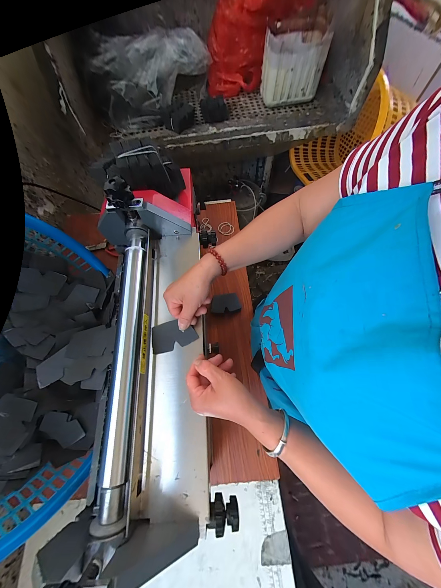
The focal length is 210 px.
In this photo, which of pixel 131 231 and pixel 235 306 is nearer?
pixel 131 231

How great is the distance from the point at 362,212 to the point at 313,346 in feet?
0.432

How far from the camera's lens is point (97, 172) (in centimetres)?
47.0

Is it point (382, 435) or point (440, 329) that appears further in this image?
point (382, 435)

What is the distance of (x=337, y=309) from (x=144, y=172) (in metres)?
0.456

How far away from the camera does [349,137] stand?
44.88 inches

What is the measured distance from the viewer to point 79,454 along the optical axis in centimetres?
41.2

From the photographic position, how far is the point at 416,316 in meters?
0.140

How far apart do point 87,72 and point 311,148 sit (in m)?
1.079

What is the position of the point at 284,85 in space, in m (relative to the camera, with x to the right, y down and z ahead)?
(0.224, -0.733, 0.725)

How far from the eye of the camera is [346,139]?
1155mm

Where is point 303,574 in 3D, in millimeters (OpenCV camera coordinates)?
(175, 590, 433)

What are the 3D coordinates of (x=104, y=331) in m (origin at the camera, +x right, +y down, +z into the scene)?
(-0.246, 0.080, 0.436)

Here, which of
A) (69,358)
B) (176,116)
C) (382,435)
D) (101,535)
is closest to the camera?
(382,435)

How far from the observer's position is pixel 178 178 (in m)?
0.496

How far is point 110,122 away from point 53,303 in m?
0.775

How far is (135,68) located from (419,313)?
104.5 cm

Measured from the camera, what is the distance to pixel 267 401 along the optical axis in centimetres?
45.3

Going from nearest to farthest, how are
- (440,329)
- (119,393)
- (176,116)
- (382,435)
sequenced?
(440,329) → (382,435) → (119,393) → (176,116)

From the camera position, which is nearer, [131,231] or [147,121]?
[131,231]

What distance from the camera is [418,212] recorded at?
0.149 m

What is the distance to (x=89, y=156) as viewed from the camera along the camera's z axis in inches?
28.69

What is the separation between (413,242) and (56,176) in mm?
1049
